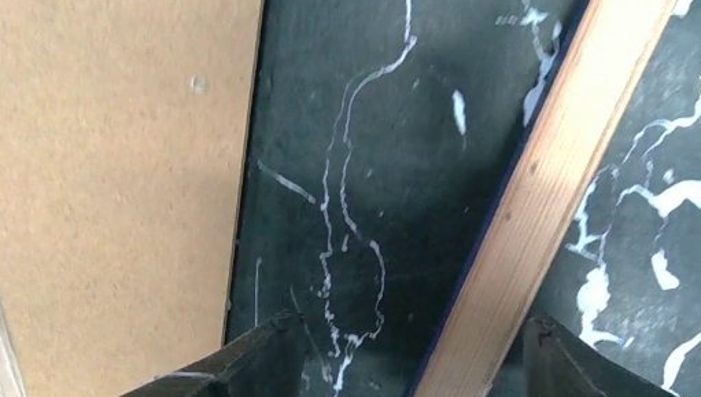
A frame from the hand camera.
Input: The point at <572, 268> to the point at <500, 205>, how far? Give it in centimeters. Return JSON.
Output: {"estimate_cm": 3.2}
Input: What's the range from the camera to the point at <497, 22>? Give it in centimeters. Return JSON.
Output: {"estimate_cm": 14.6}
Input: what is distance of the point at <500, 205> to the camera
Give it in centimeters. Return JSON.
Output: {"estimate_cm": 14.0}
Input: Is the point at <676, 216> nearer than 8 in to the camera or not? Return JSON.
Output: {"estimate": true}
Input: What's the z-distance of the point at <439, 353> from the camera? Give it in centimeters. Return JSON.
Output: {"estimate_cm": 15.0}
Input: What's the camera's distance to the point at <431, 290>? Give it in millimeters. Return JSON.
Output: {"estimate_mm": 163}
